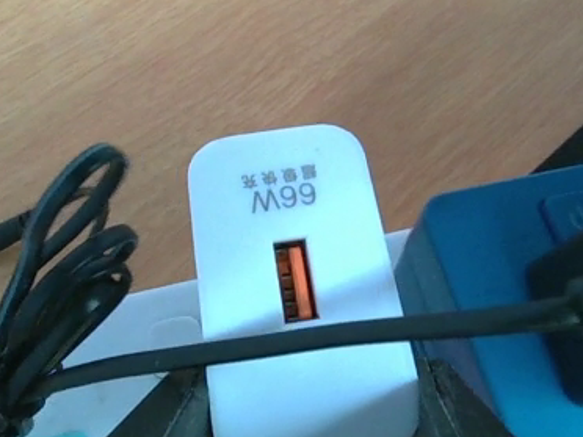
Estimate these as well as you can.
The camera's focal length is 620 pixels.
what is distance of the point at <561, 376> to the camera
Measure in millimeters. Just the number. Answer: 102
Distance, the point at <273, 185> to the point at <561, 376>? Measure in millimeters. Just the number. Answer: 58
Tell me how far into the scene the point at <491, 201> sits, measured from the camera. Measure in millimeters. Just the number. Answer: 119
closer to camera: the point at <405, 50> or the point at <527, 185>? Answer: point at <527, 185>
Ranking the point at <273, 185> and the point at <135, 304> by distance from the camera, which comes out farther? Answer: point at <135, 304>
